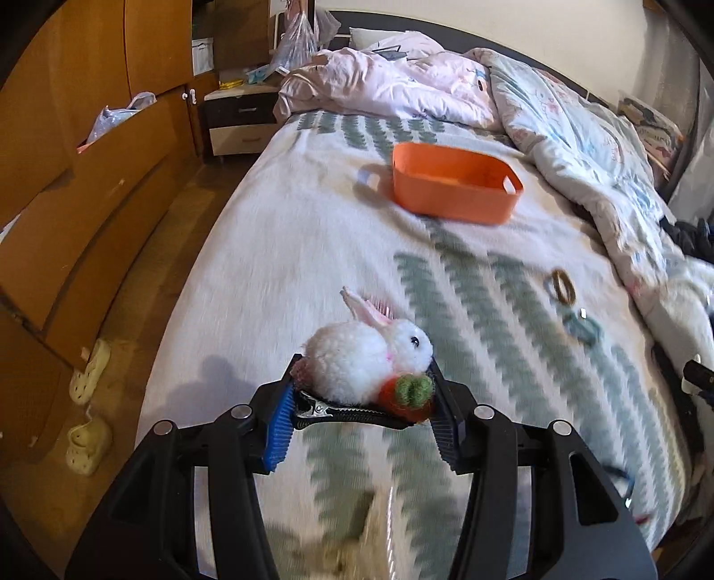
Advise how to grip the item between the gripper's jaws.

Gently, by its firm clip base.

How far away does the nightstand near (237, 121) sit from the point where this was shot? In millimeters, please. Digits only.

1093

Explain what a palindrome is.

A palindrome is a word or phrase that reads the same forwards and backwards, such as "level".

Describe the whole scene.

A gripper holds a bunny hair clip over a bed covered with a white and grey-green patterned sheet, where an orange basket and small loops lie. Rumpled bedding is piled at the far end and along the right side. Wooden furniture, a small bedside cabinet and a pair of pale shoes are on the left.

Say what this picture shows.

A black gripper holds a fluffy white bunny hair clip above a bed with an orange basket and a few small items on it.

